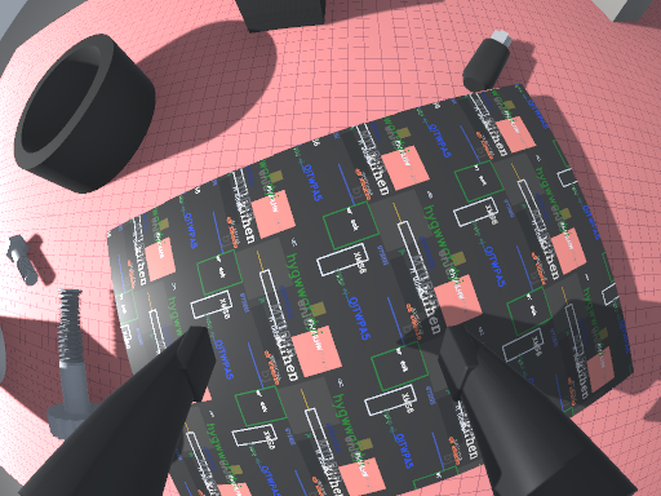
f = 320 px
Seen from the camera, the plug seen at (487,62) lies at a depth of 5.2 inches.
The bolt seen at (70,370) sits 4.7 inches from the camera.
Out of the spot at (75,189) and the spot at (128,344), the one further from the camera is the spot at (75,189).
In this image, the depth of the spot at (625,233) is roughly 4.8 inches.
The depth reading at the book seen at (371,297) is 4.7 inches.
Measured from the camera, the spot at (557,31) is 5.9 inches away.
